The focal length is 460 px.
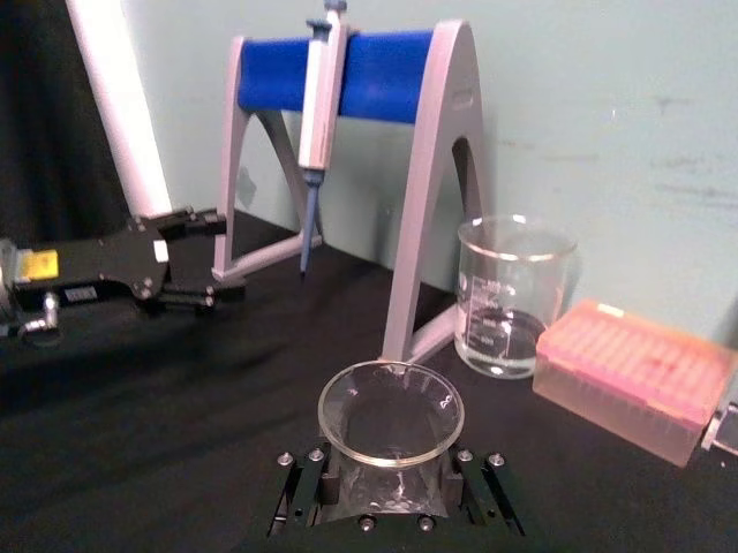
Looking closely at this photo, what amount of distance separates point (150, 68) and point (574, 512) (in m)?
0.993

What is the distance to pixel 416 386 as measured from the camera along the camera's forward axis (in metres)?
0.162

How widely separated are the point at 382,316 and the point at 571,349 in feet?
0.659

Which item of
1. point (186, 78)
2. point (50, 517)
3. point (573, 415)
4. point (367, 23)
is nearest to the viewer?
point (50, 517)

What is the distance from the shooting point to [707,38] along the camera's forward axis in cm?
29.3

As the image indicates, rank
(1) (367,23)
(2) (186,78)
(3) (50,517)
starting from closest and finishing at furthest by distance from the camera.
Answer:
1. (3) (50,517)
2. (1) (367,23)
3. (2) (186,78)

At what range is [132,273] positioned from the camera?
320 millimetres

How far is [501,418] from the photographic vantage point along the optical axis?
0.350 m

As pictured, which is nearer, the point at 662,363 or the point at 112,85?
the point at 662,363

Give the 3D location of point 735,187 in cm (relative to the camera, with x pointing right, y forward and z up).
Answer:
(25.4, 30.9, 6.2)

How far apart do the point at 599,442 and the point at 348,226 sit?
0.401 m

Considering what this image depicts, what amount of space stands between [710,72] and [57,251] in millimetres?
462

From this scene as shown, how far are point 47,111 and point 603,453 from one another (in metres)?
1.039

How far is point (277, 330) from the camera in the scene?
46.8cm

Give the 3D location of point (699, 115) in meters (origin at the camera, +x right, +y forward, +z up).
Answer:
(0.229, 0.309, 0.111)

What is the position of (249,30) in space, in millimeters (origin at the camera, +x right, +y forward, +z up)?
(-161, 625, 342)

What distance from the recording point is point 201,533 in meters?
0.272

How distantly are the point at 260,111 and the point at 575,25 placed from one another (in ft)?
1.145

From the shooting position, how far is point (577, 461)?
311 mm

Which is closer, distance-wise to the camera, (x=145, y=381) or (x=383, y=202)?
(x=145, y=381)

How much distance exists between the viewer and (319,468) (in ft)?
0.440

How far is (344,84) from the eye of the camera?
0.393 metres
